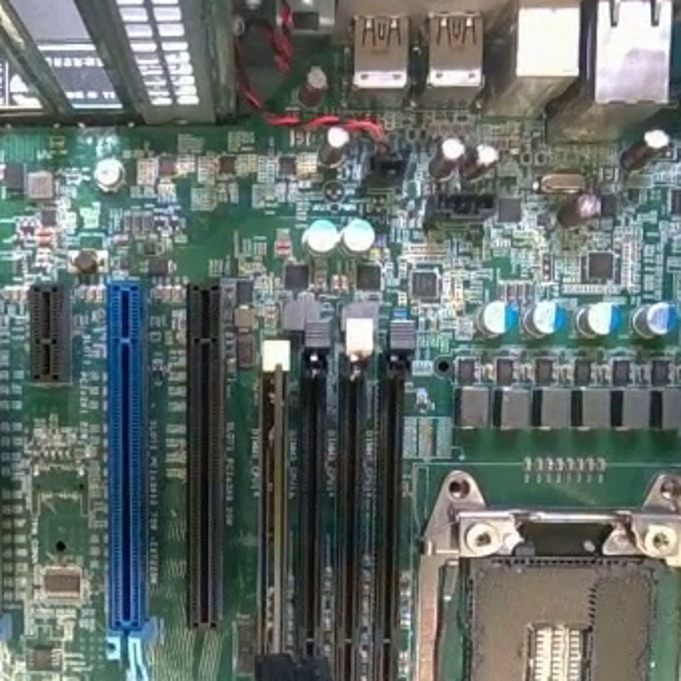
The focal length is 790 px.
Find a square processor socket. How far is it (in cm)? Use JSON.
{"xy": [561, 629], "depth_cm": 21.0}
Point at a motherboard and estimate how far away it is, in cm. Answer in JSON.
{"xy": [109, 415], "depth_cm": 20.6}
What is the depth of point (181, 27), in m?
0.152
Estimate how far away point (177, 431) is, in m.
0.210
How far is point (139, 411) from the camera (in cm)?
20.6
